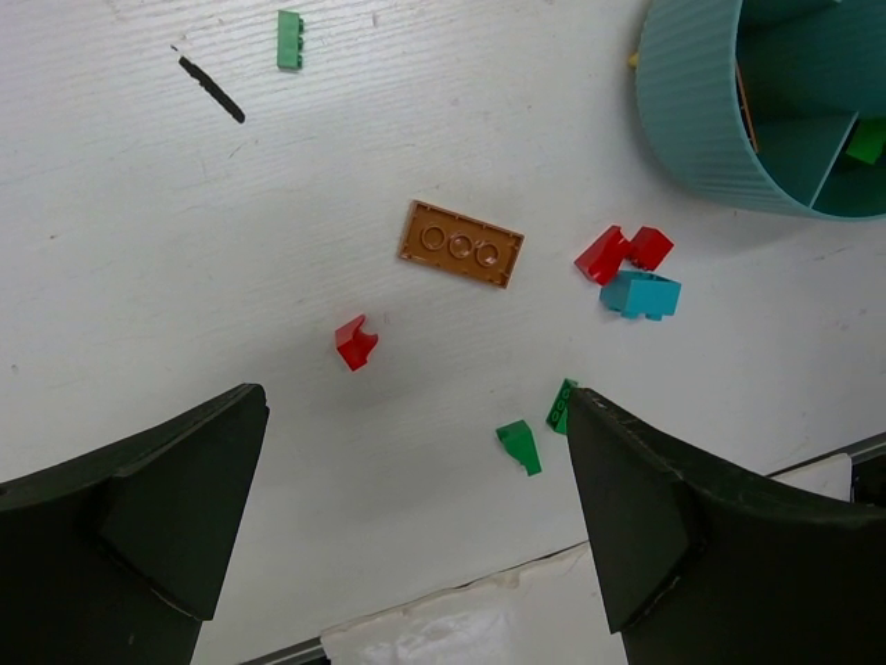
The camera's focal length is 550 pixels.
**Question:** For horizontal centring in the photo, must the green brick at pixel column 291, row 27 travel left or right?
**Answer:** right

**Question:** Do your fingertips sit right of the red lego at pixel column 355, row 345? Yes or no?
**Answer:** yes

**Question:** If the robot picked up the red lego at pixel column 355, row 345, which way would it have to carry it in the image to reach the green brick at pixel column 291, row 27, down or up?
**Answer:** up

